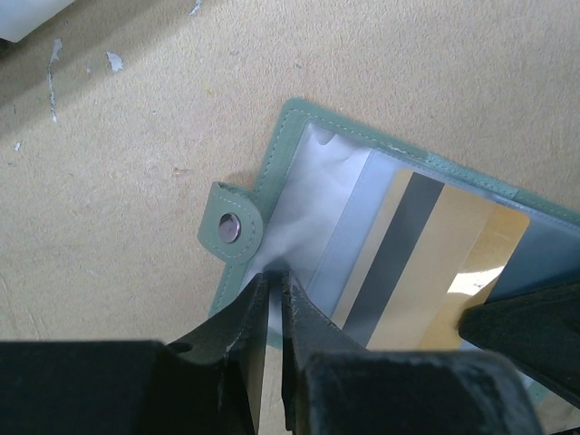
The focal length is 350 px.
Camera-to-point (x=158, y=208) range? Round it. about 15 centimeters
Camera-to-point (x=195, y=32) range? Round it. about 13 centimeters
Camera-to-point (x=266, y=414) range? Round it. about 17 centimeters
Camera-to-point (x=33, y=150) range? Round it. about 14 centimeters
